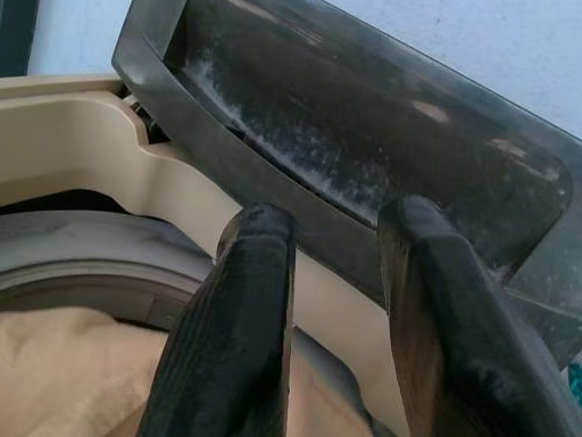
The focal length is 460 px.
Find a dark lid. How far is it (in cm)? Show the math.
Location: (310, 113)
Edges: (320, 260), (430, 59)
Apparent span = √((430 - 320)² + (260 - 59)²) = 229 px
True span ≈ 16.4 cm
Depth = focal length · true span / apparent span = 460 · 16.4 / 229 = 32.9 cm
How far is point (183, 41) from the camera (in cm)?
39.0
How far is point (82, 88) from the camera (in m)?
0.389
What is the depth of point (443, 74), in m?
0.314
